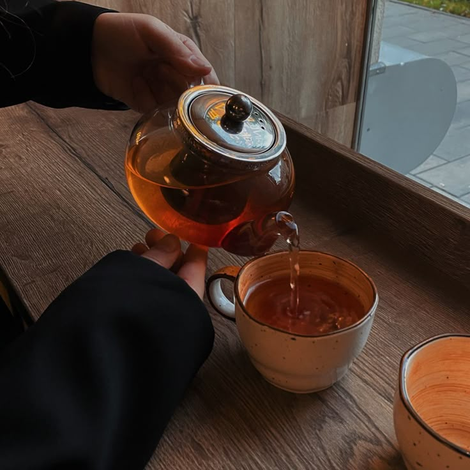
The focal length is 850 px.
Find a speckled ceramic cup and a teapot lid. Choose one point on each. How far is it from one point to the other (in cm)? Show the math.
Speckled ceramic cup: pixel (285, 345), depth ≈ 54.9 cm
Teapot lid: pixel (230, 127), depth ≈ 60.5 cm
Offset across the image ≈ 15.3 cm
Depth offset = 60.5 - 54.9 = 5.6 cm
Distance = √(offset across the image² + depth offset²) = √(15.3² + 5.6²) = 16.3 cm
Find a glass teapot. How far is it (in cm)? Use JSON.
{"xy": [213, 169], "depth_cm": 60.5}
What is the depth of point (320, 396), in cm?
58.6
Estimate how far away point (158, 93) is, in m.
0.815
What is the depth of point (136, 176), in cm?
67.2
